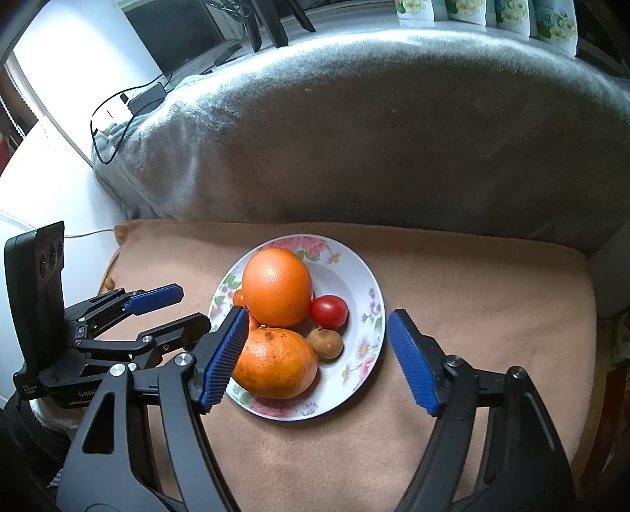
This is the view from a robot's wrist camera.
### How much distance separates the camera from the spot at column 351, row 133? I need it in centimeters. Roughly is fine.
15 cm.

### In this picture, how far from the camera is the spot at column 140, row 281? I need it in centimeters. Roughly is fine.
36 cm.

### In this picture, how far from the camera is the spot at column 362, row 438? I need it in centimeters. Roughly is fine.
16 cm.

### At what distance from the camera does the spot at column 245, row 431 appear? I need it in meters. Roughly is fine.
0.19 m.

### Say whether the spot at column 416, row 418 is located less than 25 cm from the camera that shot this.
Yes.

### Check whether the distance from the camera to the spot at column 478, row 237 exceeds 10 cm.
Yes.

